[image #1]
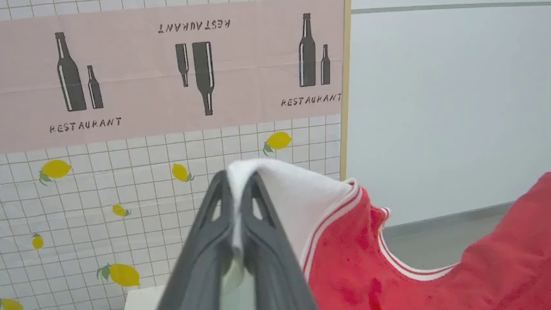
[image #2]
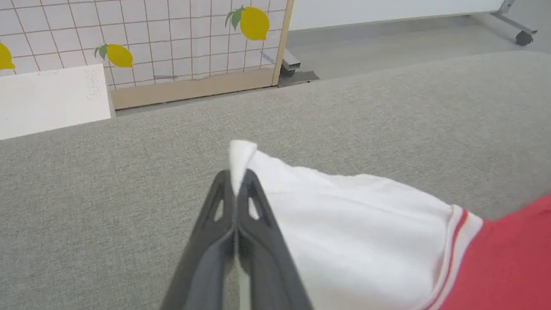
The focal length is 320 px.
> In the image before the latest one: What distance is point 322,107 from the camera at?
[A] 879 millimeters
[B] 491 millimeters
[A]
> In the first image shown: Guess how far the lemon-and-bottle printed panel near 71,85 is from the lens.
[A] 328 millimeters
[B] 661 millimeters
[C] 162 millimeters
[B]
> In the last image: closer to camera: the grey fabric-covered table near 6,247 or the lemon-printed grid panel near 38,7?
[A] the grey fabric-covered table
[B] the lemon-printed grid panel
[A]
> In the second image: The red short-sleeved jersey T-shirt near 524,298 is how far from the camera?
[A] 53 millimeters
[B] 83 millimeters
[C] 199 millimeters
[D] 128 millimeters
[C]
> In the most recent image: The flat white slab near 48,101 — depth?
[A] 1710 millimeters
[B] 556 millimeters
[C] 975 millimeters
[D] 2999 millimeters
[B]
